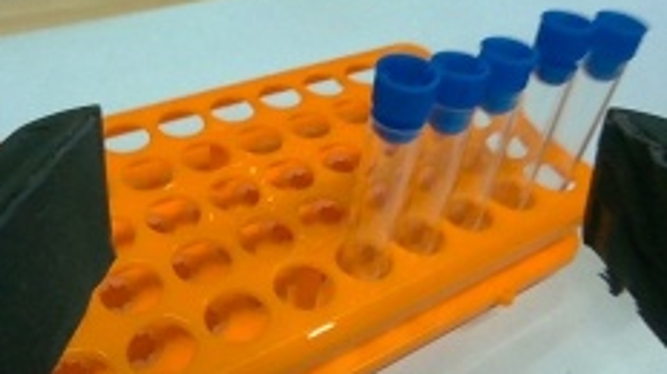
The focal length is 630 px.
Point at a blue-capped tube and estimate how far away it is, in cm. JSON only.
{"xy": [406, 76], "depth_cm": 16.5}
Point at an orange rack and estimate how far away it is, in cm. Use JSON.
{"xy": [234, 329], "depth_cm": 18.0}
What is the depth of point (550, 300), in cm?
25.1
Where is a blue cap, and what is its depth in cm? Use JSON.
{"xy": [507, 56], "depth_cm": 18.6}
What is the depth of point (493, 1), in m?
0.483
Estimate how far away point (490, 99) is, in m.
0.186
